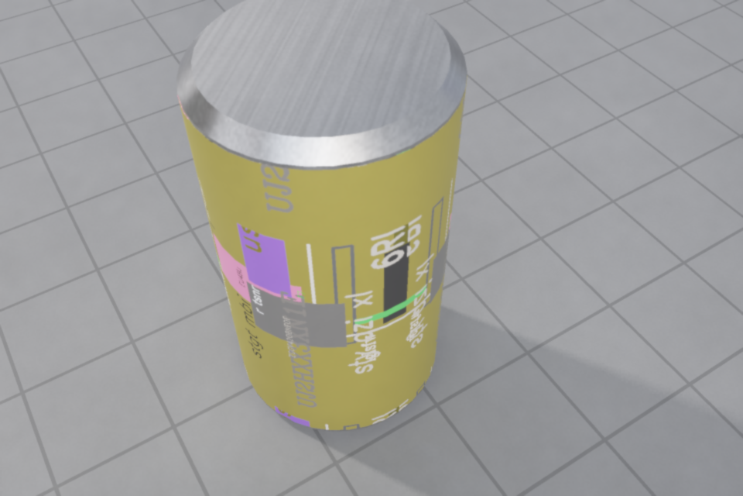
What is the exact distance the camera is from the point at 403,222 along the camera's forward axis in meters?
0.17

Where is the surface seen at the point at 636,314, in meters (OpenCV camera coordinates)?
(0.096, 0.024, 0.270)

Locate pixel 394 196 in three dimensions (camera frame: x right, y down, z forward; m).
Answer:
(0.005, -0.011, 0.161)

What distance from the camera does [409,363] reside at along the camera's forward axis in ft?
0.73

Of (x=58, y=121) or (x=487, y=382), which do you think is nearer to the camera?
(x=487, y=382)

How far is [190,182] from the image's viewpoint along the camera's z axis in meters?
0.31

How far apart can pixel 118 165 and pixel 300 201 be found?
191 millimetres

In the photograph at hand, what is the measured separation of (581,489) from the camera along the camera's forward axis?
227 mm

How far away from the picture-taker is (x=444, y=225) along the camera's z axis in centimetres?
19.0

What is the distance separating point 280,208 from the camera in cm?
16.0

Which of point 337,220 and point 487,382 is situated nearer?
point 337,220

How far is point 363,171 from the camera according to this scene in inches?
5.98

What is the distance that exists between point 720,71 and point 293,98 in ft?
0.93

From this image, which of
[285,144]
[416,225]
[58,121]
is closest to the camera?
[285,144]

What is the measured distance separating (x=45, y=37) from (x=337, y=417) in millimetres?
273

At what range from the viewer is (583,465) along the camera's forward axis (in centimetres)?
23.2

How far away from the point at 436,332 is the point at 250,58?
108mm

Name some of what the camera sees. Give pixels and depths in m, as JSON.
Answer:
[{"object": "can", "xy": [329, 194], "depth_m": 0.155}]
